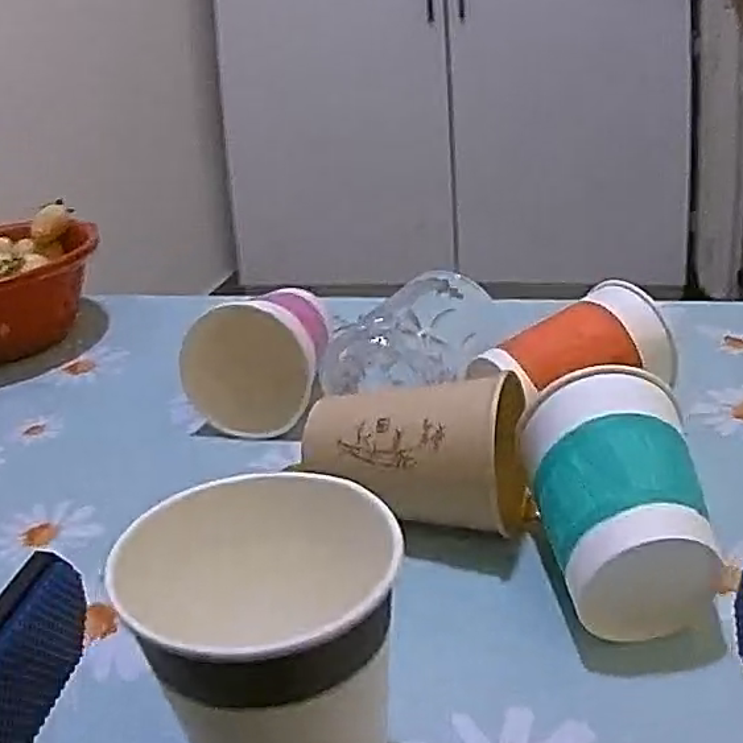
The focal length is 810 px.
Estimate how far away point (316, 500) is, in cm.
21.9
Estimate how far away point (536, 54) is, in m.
1.568
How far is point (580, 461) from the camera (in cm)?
28.9
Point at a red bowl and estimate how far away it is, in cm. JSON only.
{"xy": [0, 322], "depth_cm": 51.9}
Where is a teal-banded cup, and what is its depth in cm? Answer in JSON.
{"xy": [623, 512], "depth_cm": 26.2}
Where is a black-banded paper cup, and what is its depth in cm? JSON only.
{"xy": [250, 590], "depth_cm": 21.3}
